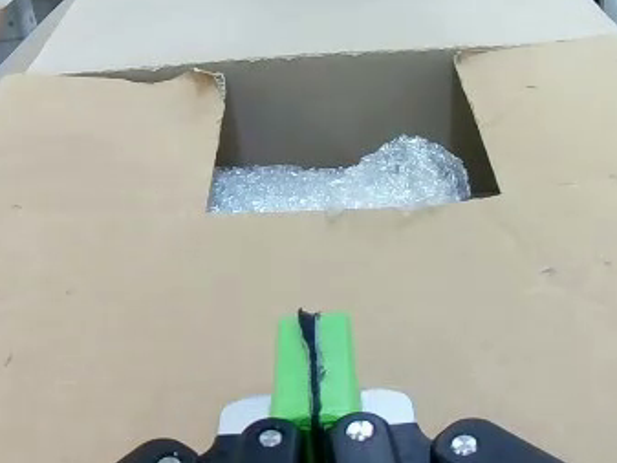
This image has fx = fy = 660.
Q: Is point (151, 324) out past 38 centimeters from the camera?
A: No.
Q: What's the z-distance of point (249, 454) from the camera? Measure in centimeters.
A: 10.3 centimeters, roughly.
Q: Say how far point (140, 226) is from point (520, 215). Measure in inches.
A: Roughly 4.9 inches in a straight line.
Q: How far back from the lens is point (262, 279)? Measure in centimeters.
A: It's about 18.6 centimeters away.
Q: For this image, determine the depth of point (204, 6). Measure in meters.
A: It's 0.383 meters away.
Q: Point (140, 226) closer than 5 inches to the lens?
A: No.
